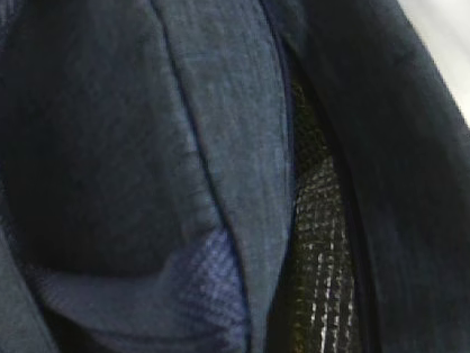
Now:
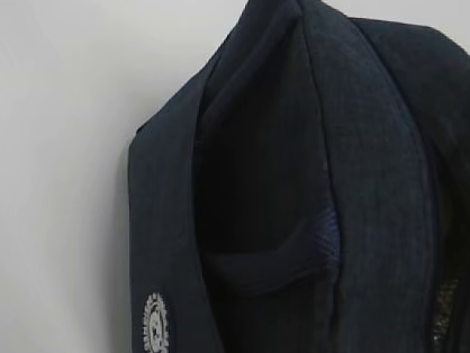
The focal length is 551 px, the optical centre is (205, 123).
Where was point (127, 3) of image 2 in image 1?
out of view
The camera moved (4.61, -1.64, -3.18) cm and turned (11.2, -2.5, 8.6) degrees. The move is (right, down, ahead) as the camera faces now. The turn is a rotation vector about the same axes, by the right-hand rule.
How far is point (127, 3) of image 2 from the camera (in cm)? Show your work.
Match in image 1: out of view, so can't triangulate
Depth ≈ 51.6 cm
